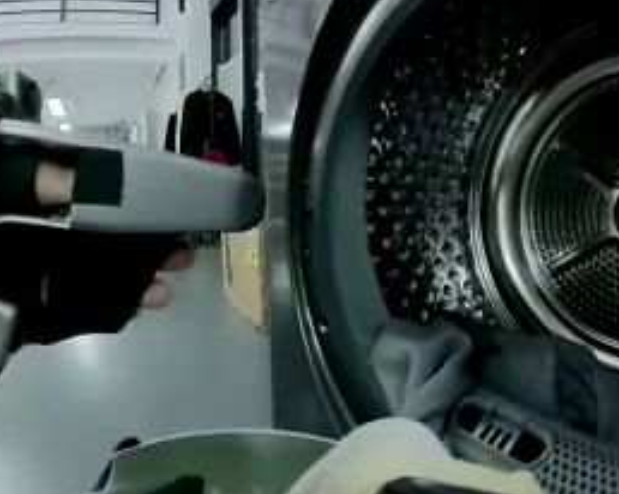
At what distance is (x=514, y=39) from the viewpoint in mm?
482

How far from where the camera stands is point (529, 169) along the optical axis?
613 millimetres

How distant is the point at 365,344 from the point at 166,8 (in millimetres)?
5774

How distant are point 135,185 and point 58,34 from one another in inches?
218.52

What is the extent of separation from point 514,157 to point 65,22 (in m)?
5.532

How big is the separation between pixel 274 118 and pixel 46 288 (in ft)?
1.010

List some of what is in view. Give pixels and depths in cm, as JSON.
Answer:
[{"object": "grey-green basket", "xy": [176, 464], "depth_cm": 26.9}]

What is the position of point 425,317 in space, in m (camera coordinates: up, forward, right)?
(-0.111, 0.563, 0.189)

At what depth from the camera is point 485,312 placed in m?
0.650

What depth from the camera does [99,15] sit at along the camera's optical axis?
4090mm

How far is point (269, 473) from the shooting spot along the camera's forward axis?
0.283m

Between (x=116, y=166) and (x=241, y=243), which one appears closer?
(x=116, y=166)

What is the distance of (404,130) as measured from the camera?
0.544 metres

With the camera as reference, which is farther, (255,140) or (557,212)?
(255,140)

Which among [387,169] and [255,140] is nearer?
[387,169]

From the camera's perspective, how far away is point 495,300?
25.31 inches

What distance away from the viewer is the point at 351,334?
345 mm

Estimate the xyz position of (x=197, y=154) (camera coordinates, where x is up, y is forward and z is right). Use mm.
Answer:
(827, 3092, -967)
